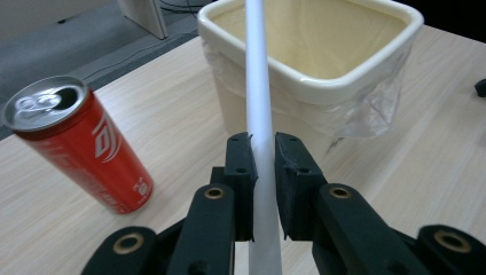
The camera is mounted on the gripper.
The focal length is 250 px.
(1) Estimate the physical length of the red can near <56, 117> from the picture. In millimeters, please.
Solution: 146 millimeters.
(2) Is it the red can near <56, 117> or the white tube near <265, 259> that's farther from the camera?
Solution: The red can.
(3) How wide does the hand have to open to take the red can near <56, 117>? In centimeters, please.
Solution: 5.3 centimeters.
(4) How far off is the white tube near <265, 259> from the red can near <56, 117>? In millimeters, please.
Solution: 162 millimeters.
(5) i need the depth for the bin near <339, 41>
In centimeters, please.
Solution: 29.3 centimeters.
